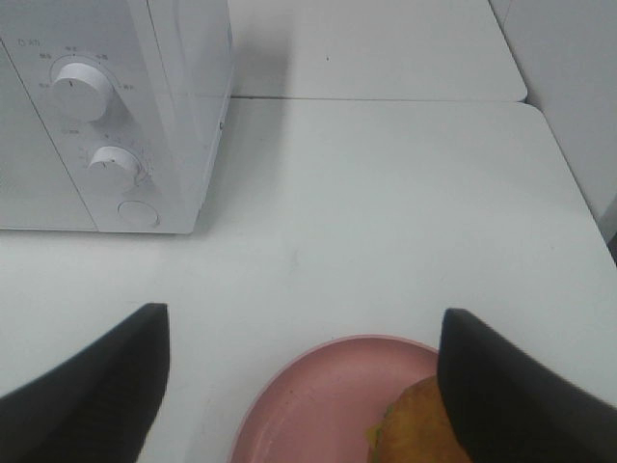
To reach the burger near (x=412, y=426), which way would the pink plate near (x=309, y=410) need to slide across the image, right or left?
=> Right
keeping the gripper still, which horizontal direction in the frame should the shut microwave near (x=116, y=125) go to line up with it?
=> Right
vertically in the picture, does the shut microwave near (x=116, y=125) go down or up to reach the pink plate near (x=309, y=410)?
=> Down
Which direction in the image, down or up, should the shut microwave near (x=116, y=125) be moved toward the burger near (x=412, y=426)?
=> Down
